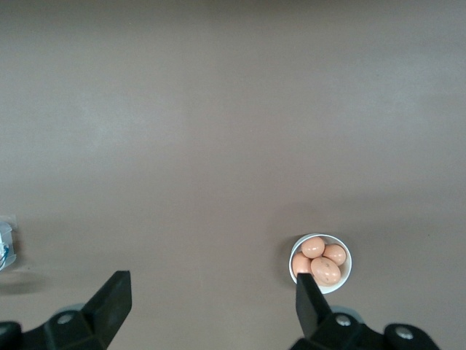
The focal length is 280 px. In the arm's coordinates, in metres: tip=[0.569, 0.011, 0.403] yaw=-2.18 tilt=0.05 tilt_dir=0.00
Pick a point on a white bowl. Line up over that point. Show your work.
White bowl: pixel (329, 240)
Going straight down, the gripper lands at: (233, 190)
Gap right in the image ≈ 0.189 m
Gap up in the image ≈ -0.099 m
Image right, in the arm's axes = (cos(yaw), sin(yaw)) = (cos(-2.18), sin(-2.18)) = (-0.572, -0.820)
Image up, in the arm's axes = (-sin(yaw), cos(yaw)) = (0.820, -0.572)
Move = gap right × image right + gap up × image up = 0.189 × (-0.572, -0.820) + (-0.099) × (0.820, -0.572) = (-0.189, -0.098) m
New position = tip + move = (0.569, 0.011) + (-0.189, -0.098) = (0.380, -0.087) m
Length of the move = √((-0.189)² + (-0.098)²) = 0.213 m
Already lined up (within 0.02 m)? 0.213 ≥ 0.02, so no
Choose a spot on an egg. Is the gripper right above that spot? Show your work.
Egg: pixel (313, 247)
Going straight down, the gripper lands at: (233, 190)
Gap right in the image ≈ 0.151 m
Gap up in the image ≈ -0.106 m
Image right, in the arm's axes = (cos(yaw), sin(yaw)) = (cos(-2.18), sin(-2.18)) = (-0.572, -0.820)
Image up, in the arm's axes = (-sin(yaw), cos(yaw)) = (0.820, -0.572)
Move = gap right × image right + gap up × image up = 0.151 × (-0.572, -0.820) + (-0.106) × (0.820, -0.572) = (-0.173, -0.063) m
New position = tip + move = (0.569, 0.011) + (-0.173, -0.063) = (0.396, -0.052) m
Length of the move = √((-0.173)² + (-0.063)²) = 0.184 m
Lined up (within 0.02 m)? 0.184 ≥ 0.02, so no
